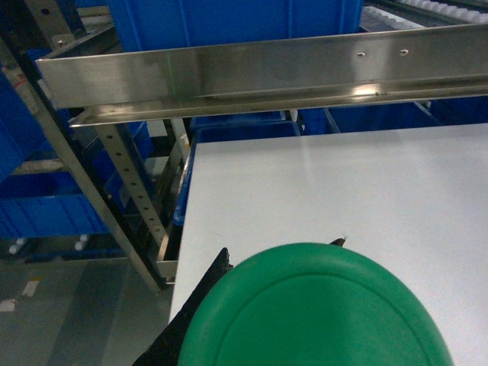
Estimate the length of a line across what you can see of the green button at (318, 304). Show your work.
Physical size ≈ 5.7 cm
Endpoints: (200, 304), (421, 304)
Size in pixels = 421 − 200 = 221 px
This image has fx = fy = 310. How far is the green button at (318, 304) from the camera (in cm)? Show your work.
Distance = focal length × physical size / size in pixels = 310 × 5.7 / 221 = 8.0 cm
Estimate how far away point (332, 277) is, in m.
0.079
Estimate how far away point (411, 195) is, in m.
0.453
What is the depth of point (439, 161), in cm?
49.4
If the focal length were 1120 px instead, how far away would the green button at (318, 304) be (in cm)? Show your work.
Distance = focal length × physical size / size in pixels = 1120 × 5.7 / 221 = 28.9 cm
